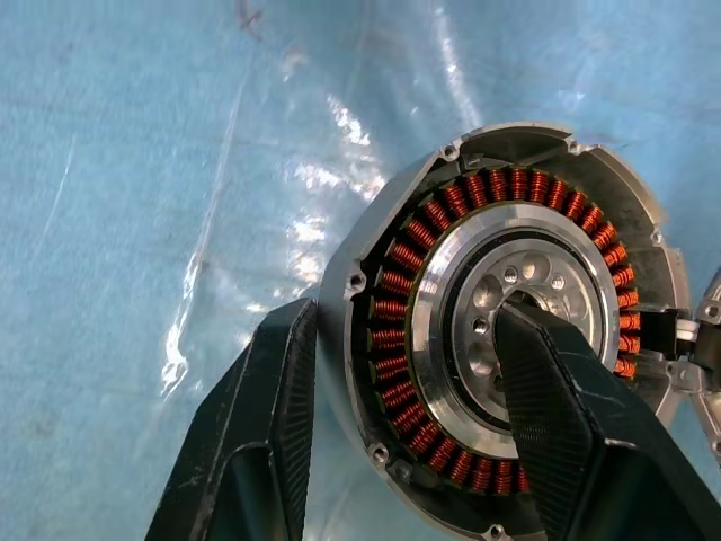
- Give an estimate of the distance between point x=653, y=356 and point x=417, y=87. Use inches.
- Around 4.1 inches, point to point.
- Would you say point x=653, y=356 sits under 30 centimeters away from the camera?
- yes
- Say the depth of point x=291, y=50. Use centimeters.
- Approximately 13.9 centimeters.
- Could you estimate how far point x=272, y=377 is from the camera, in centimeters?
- Around 7.0 centimeters.
